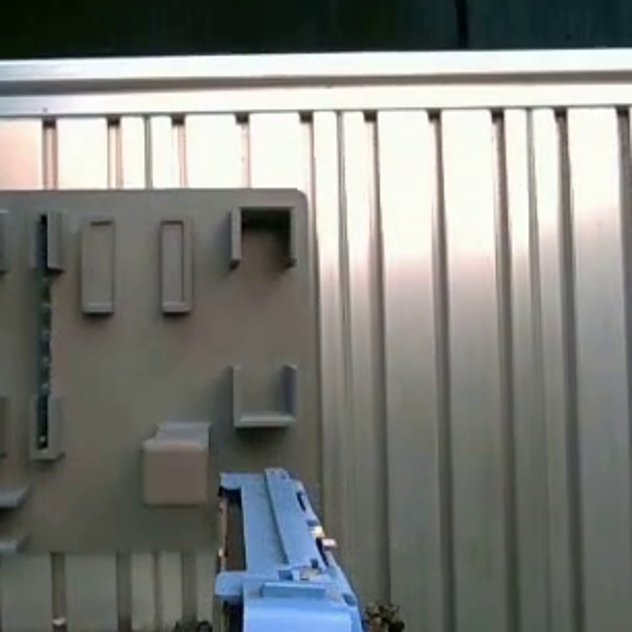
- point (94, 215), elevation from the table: 2 centimeters.
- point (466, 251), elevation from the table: 0 centimeters.
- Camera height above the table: 50 centimeters.
